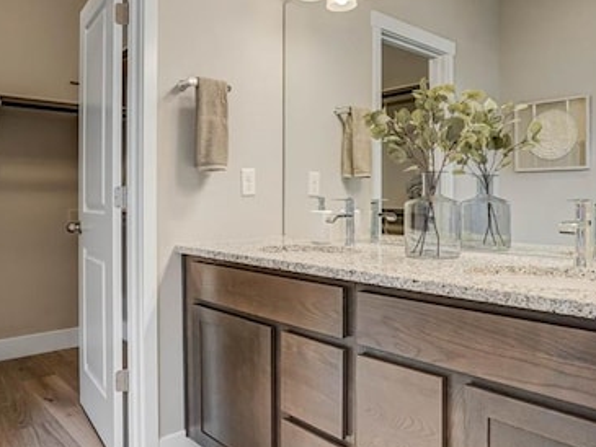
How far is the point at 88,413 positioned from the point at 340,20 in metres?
2.15

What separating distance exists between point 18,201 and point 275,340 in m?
2.51

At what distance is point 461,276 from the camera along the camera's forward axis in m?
1.28

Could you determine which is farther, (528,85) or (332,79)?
(332,79)

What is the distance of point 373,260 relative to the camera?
1.63 m

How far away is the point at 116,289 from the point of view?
2.02 metres

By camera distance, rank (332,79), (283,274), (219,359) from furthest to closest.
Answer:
(332,79) → (219,359) → (283,274)

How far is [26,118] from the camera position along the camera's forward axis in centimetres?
331

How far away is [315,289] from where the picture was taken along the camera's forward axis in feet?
4.81

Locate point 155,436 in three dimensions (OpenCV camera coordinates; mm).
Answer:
(-555, 824, 2000)

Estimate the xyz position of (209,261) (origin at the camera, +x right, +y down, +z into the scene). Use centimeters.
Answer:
(-33, 14, 190)

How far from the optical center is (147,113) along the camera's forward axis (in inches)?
75.8

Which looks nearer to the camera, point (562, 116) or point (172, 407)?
point (562, 116)

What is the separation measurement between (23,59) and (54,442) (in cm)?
242

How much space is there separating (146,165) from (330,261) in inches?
33.3

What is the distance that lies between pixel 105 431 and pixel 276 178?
1310 millimetres

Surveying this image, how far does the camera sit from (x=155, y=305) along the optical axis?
1.98m

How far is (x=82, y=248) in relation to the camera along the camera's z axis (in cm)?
248

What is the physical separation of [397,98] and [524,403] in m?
1.33

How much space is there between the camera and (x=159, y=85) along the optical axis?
6.47 feet

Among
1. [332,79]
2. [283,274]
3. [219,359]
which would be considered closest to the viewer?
[283,274]

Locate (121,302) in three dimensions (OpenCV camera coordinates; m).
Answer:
(-0.71, 0.31, 2.04)
